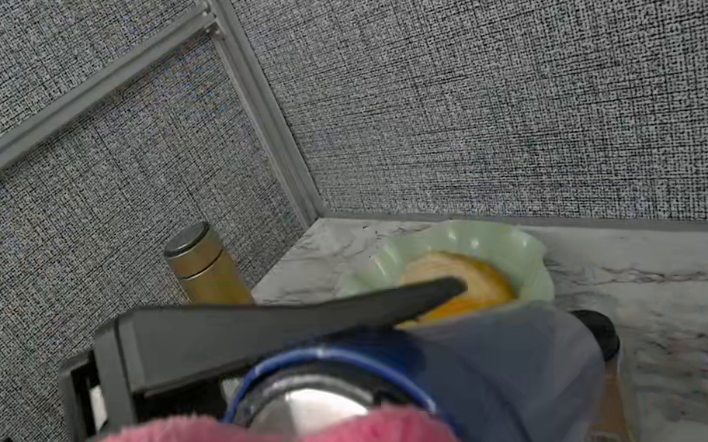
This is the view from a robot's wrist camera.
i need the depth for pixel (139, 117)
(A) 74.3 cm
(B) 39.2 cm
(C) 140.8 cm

A

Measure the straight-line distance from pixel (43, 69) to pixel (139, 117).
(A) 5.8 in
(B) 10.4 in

A

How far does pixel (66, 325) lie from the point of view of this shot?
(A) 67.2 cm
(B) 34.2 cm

A

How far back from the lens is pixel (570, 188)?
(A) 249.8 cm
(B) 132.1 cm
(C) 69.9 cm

C

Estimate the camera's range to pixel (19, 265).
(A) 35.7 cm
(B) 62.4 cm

B

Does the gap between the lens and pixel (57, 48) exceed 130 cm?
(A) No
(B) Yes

A

